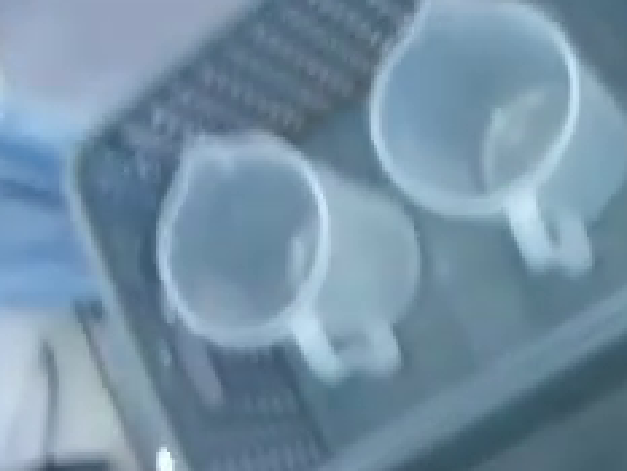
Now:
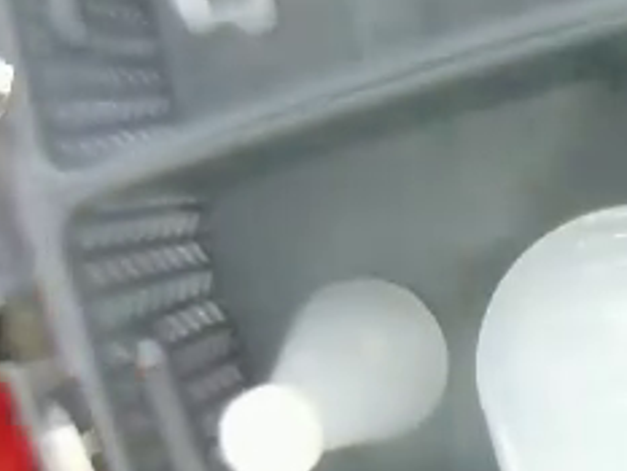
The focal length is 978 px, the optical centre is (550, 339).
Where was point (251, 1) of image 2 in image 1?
[376, 345]
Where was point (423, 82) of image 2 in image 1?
[537, 378]
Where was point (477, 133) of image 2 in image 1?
[607, 420]
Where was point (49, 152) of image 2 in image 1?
out of view
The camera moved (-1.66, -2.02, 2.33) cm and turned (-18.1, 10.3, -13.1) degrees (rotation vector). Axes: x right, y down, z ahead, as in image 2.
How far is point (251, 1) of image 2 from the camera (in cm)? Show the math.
Same point in image 1: (376, 345)
Lens distortion: too large to triangulate
Depth by eye ≈ 43.8 cm
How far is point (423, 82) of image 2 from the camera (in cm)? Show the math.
Same point in image 1: (537, 378)
Lens distortion: too large to triangulate
Depth by eye ≈ 34.0 cm
